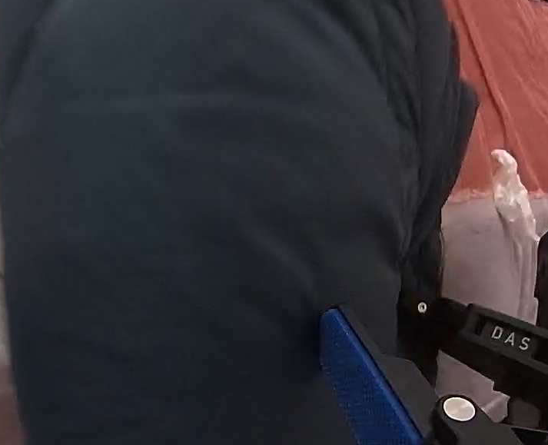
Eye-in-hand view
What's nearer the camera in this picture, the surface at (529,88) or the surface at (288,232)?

surface at (288,232)

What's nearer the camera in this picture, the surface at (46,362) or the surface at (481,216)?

surface at (46,362)

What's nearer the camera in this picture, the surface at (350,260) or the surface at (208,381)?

surface at (208,381)

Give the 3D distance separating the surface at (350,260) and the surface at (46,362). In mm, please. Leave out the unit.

88

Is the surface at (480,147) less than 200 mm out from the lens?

No

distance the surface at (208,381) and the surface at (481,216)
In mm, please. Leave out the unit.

422

